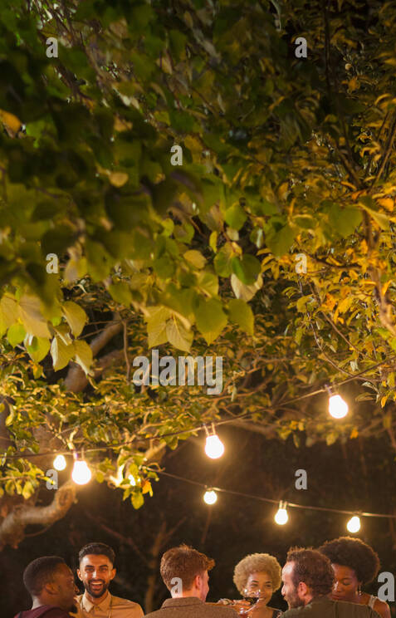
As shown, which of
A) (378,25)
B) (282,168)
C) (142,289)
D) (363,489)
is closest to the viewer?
(142,289)

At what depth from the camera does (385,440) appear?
53.1 ft

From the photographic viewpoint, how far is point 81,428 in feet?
29.2

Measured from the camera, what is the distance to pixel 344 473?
53.6ft

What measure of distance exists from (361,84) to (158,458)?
5.80 meters

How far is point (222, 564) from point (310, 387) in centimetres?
501

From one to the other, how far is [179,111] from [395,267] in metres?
3.26

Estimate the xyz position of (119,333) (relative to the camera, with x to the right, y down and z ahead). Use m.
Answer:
(-0.99, 0.31, 13.94)

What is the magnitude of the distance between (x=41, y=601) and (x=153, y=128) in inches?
143

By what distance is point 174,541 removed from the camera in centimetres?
1614

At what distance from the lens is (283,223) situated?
3.31m

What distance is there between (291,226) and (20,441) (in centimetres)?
614

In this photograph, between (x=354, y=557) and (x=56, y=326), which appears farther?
(x=354, y=557)

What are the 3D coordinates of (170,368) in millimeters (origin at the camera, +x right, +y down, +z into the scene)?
(-260, 564, 10560)

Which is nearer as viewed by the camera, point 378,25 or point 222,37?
point 222,37

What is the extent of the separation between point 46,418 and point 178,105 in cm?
528

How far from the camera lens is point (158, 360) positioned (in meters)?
10.7

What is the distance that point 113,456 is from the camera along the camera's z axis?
425 inches

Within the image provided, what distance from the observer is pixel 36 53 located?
11.3ft

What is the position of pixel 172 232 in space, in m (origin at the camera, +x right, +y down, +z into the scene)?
(-0.08, -0.22, 3.32)

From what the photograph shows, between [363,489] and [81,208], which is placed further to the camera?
[363,489]

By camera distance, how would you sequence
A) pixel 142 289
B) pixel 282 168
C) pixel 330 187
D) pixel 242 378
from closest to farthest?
1. pixel 142 289
2. pixel 282 168
3. pixel 330 187
4. pixel 242 378

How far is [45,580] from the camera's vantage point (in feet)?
19.3
